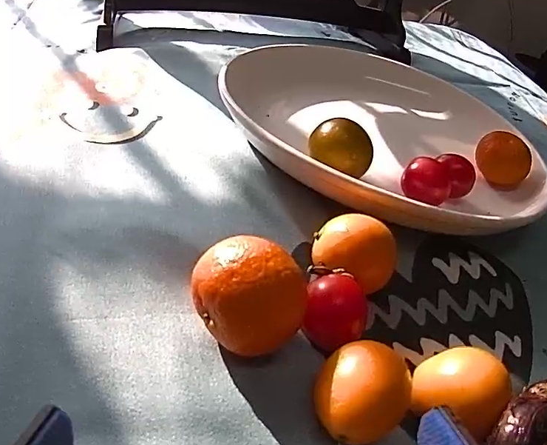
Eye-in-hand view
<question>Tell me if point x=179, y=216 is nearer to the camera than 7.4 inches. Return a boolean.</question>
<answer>false</answer>
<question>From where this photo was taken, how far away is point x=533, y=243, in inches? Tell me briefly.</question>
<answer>Depth: 11.2 inches.</answer>
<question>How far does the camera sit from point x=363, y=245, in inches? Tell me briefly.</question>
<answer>7.9 inches or so.</answer>
